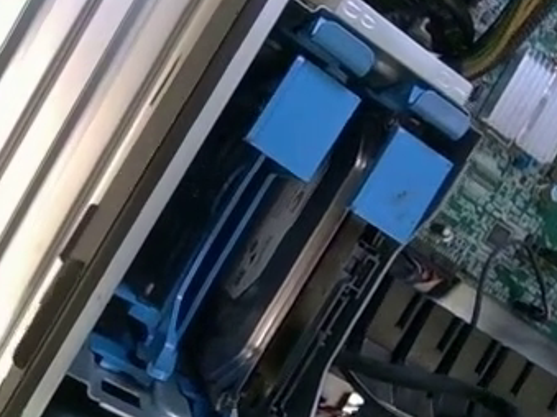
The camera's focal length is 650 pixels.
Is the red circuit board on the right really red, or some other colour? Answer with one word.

Green

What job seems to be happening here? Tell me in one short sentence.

Someone or something seems to be working on the inside of an open computer.

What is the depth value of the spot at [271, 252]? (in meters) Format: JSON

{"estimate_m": 0.195}

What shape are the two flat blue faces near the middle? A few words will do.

Roughly square, four-sided

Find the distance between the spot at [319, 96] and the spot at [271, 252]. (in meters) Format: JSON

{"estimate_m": 0.051}

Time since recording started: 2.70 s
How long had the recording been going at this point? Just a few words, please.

2.70 s

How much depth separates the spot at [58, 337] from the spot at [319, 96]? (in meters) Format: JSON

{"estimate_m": 0.023}

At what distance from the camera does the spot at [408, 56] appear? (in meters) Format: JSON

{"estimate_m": 0.174}

